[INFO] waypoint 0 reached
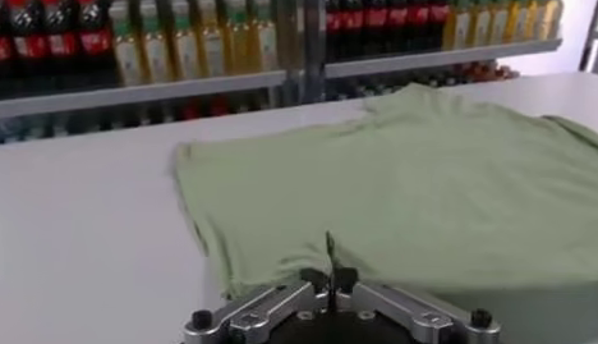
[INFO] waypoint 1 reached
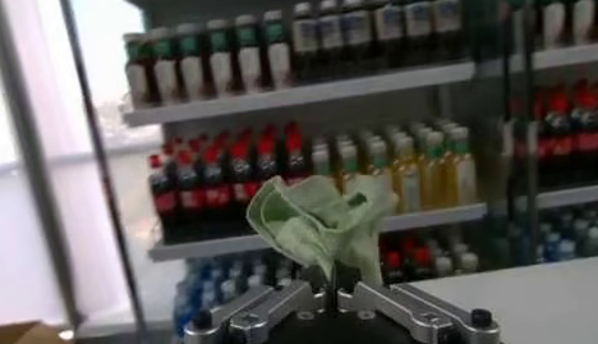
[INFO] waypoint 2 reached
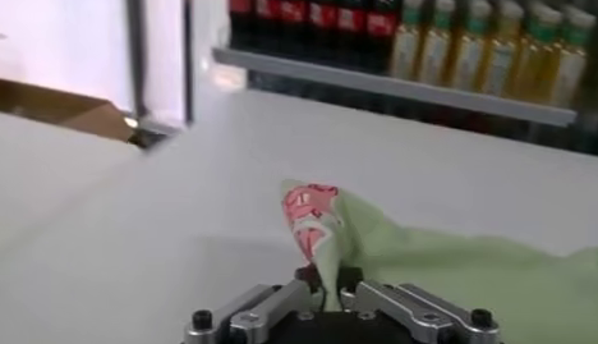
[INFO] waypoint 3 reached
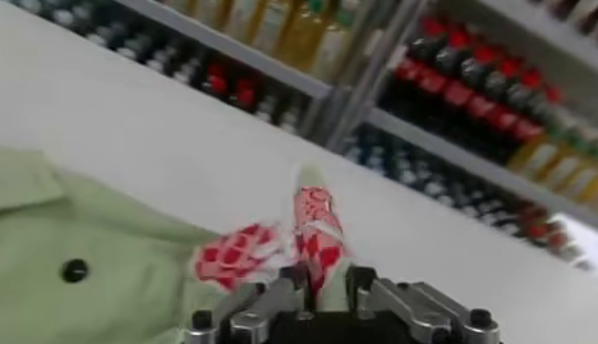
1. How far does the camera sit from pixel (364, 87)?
926 mm
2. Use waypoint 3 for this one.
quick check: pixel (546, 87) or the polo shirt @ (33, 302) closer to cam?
the polo shirt @ (33, 302)
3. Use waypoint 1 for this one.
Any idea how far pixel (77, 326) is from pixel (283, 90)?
1533 mm
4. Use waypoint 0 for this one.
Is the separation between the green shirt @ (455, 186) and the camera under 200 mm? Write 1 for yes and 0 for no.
0
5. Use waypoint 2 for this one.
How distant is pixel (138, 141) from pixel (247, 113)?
1678 mm
